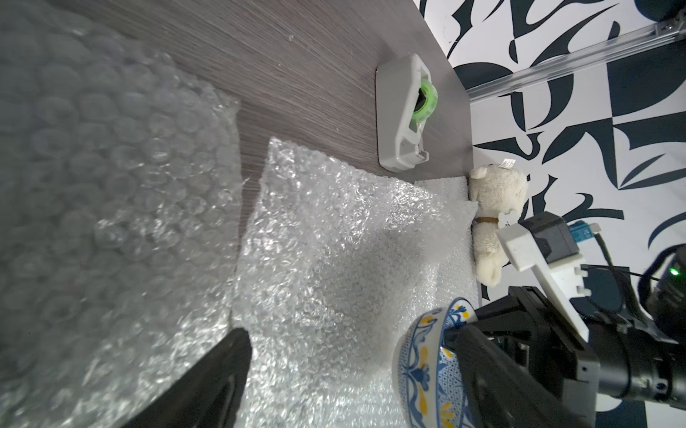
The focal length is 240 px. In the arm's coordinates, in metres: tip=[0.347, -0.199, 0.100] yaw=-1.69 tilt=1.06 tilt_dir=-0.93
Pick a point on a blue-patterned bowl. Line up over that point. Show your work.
Blue-patterned bowl: pixel (427, 376)
Where the gripper would land: (244, 313)
Error right in the image ≈ 0.091 m
Error up in the image ≈ -0.045 m
Image right, in the arm's axes = (cos(yaw), sin(yaw)) = (cos(-1.69), sin(-1.69)) = (-0.119, -0.993)
Image up, in the arm's axes = (-sin(yaw), cos(yaw)) = (0.993, -0.119)
Move = error right × image right + error up × image up = 0.091 × (-0.119, -0.993) + (-0.045) × (0.993, -0.119) = (-0.056, -0.085) m
Goal = tip + move = (0.347, -0.199) + (-0.056, -0.085) = (0.291, -0.284) m
Length of the move = √((-0.056)² + (-0.085)²) = 0.102 m
Lined up before moving (within 0.02 m)? 0.102 ≥ 0.02, so no
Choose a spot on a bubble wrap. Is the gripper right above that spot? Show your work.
Bubble wrap: pixel (351, 239)
Where the gripper would land: (244, 313)
Error right in the image ≈ 0.102 m
Error up in the image ≈ 0.044 m
Image right, in the arm's axes = (cos(yaw), sin(yaw)) = (cos(-1.69), sin(-1.69)) = (-0.119, -0.993)
Image up, in the arm's axes = (-sin(yaw), cos(yaw)) = (0.993, -0.119)
Move = error right × image right + error up × image up = 0.102 × (-0.119, -0.993) + 0.044 × (0.993, -0.119) = (0.032, -0.107) m
Goal = tip + move = (0.347, -0.199) + (0.032, -0.107) = (0.379, -0.306) m
Length of the move = √(0.032² + (-0.107)²) = 0.112 m
Lined up (within 0.02 m)? 0.112 ≥ 0.02, so no
